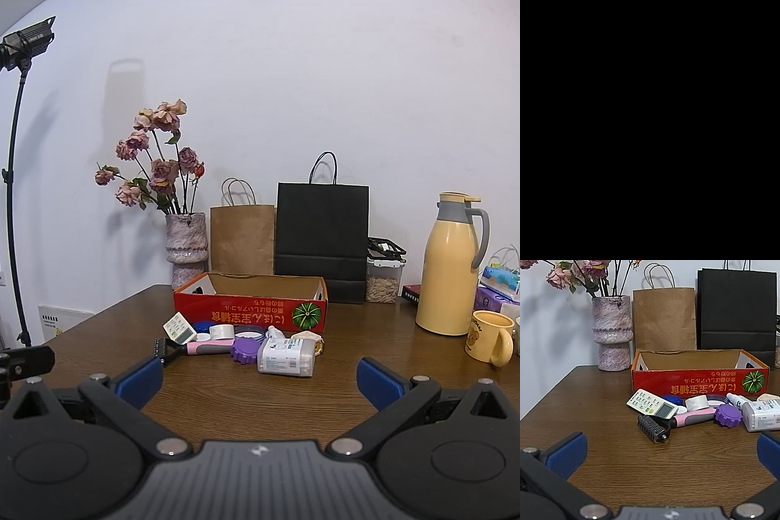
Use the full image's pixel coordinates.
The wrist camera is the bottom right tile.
(1) Depth to the red cardboard box near 700,376, please. Use centimetres.
Solution: ~61.5 cm
(2) How wide does the purple ridged cap near 727,415 measure? Use centimetres.
Solution: ~5.2 cm
(3) What is the depth value of the brown paper bag near 664,319? Use centimetres.
Solution: ~86.8 cm
